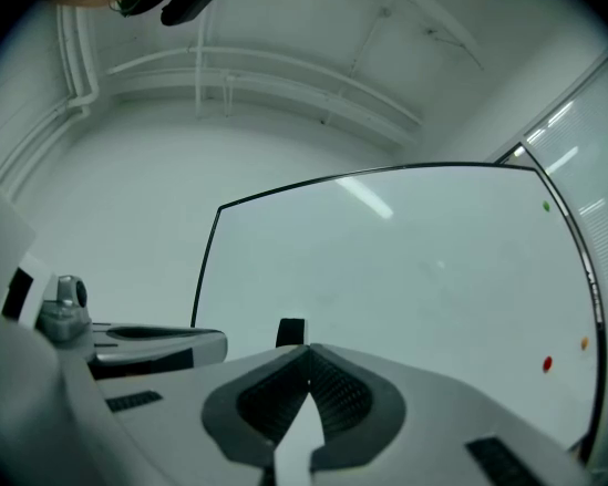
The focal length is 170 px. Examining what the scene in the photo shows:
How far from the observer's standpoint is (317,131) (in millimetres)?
1759

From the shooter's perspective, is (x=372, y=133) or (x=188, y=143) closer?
(x=188, y=143)

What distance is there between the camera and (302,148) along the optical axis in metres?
1.506

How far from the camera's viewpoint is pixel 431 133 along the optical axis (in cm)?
155.8

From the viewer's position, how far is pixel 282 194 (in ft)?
1.684

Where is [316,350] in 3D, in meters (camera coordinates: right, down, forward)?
(0.007, 0.067, 0.091)

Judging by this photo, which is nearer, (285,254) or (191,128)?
(285,254)

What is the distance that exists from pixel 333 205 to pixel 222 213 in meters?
0.400

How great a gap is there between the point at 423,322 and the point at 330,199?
1.179 ft

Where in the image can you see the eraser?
(290, 332)

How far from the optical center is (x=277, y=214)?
480 millimetres

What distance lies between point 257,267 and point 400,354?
368 millimetres

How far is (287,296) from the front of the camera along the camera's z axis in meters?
0.354

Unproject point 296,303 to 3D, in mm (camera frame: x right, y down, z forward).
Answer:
(-17, 129, 339)

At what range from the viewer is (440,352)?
0.207 m

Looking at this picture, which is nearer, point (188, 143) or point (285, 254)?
point (285, 254)

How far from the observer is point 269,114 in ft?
5.299

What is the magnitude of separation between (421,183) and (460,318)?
1.117 ft
